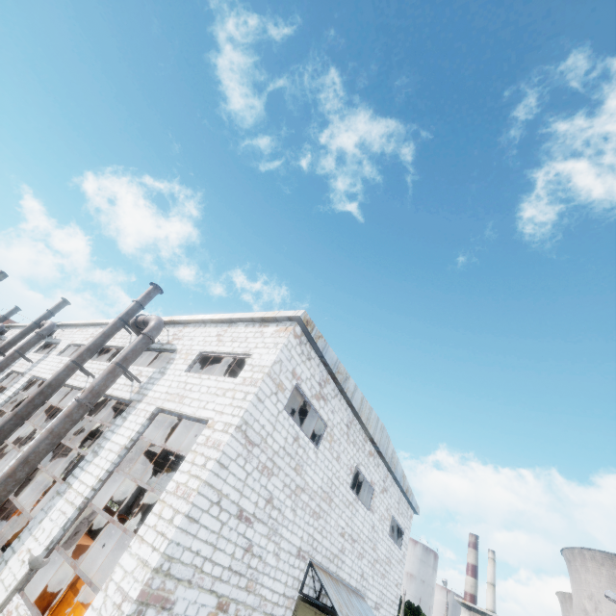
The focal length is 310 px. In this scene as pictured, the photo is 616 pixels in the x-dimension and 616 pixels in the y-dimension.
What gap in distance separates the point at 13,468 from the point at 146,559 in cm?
610

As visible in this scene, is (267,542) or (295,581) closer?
(267,542)

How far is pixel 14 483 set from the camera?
9.30 m

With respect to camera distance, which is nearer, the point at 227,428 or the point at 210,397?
the point at 227,428

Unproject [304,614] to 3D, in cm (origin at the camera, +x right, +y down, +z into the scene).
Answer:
(-11, 1032, 1037)

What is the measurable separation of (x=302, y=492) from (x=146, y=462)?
30814mm

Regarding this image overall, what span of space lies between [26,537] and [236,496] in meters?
6.16

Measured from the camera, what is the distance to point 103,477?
9.34 m

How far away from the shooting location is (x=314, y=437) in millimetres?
19625

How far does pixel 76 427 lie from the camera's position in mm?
13164

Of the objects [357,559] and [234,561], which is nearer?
[234,561]

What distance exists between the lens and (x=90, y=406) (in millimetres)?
10953

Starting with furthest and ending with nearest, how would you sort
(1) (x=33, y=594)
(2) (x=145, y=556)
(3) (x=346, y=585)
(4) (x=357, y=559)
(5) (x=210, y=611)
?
(4) (x=357, y=559) → (3) (x=346, y=585) → (1) (x=33, y=594) → (5) (x=210, y=611) → (2) (x=145, y=556)

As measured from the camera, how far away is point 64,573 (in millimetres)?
10492

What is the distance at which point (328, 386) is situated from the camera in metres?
12.7

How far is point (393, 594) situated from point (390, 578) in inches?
45.1

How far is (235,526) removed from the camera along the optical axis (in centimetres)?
835

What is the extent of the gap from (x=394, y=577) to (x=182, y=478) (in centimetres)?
1687

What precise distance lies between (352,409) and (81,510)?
10.1 metres

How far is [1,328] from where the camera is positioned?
2880 centimetres

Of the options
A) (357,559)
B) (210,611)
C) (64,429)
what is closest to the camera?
(210,611)

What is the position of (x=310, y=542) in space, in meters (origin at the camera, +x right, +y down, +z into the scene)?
(0.09, 8.49, 11.16)

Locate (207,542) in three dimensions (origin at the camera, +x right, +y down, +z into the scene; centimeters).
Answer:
(-249, 580, 762)
